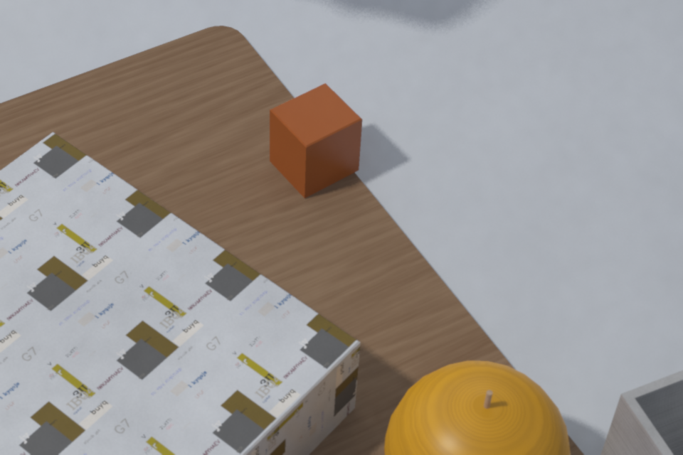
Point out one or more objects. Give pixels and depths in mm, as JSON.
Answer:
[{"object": "block", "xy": [314, 140], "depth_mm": 752}]

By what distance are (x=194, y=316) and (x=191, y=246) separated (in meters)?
0.041

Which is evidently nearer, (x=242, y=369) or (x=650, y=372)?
(x=242, y=369)

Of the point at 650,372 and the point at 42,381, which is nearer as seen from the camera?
the point at 42,381

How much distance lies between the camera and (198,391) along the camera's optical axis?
0.631m

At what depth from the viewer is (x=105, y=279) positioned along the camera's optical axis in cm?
66.9

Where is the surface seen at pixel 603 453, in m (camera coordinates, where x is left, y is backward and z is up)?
(-0.117, -0.644, -0.101)

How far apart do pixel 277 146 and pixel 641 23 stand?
10.12 inches

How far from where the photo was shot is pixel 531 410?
0.613 m

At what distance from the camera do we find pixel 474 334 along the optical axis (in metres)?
0.726

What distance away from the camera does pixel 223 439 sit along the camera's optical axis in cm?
61.6

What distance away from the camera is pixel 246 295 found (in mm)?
667

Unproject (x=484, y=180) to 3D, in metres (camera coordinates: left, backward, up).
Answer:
(-0.078, -0.798, 0.026)

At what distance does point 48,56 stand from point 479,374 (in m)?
0.361

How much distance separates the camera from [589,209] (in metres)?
0.787

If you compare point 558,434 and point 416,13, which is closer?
point 558,434

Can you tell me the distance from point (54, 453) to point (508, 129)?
0.340 metres

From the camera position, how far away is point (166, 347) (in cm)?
64.6
